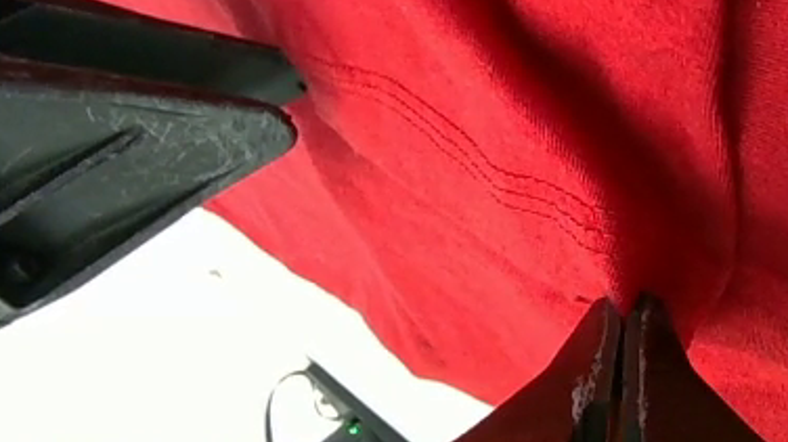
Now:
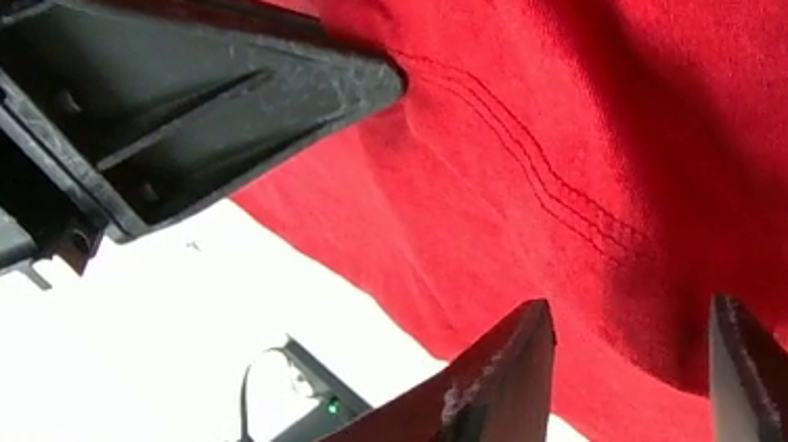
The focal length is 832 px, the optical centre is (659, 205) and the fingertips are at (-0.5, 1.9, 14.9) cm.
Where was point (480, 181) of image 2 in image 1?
[427, 186]
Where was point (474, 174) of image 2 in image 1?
[420, 180]
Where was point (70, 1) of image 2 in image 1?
out of view
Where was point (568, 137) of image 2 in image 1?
[495, 127]
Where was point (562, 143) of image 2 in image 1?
[492, 134]
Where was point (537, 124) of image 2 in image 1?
[463, 118]
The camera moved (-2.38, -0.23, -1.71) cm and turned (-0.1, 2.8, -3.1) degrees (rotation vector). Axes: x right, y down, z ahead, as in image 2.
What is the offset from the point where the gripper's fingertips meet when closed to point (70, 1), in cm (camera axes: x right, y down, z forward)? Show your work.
Match in image 1: out of view, so can't triangulate
Estimated depth: about 18.4 cm
Right of the camera: about -13.3 cm
Down from the camera: about -4.6 cm
From the fingertips = (right, down, depth) - fingertips = (-13.3, -4.6, 18.4) - (-0.5, 1.9, 14.9) = (-12.8, -6.5, 3.5) cm
Is that point where the fingertips would close? no
